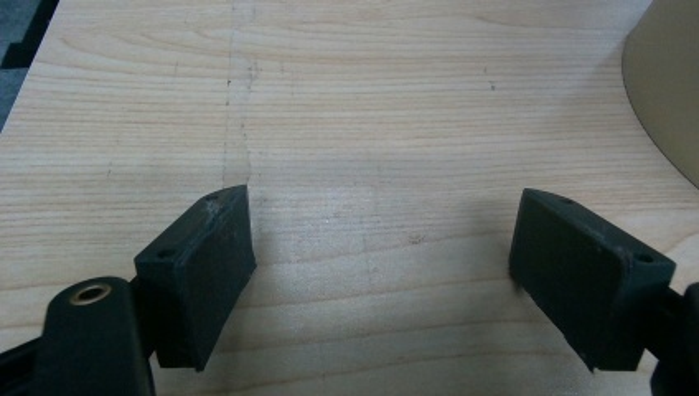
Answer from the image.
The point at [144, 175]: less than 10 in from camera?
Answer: yep
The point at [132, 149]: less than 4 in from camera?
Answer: nope
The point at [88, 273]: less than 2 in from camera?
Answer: nope
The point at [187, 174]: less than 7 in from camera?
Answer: yep
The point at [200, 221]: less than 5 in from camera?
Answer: yep
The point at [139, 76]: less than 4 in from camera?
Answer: nope
